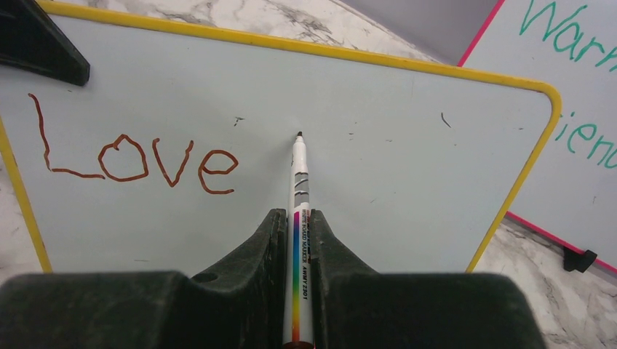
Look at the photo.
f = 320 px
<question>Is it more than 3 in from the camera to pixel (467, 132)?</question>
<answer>yep</answer>
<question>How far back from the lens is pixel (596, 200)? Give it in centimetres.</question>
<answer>39.4 cm</answer>
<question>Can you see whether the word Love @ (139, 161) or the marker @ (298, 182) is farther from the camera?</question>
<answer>the word Love</answer>
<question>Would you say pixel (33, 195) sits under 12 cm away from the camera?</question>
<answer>nope</answer>
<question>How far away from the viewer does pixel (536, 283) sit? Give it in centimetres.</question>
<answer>41.9 cm</answer>
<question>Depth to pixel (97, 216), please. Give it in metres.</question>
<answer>0.215 m</answer>
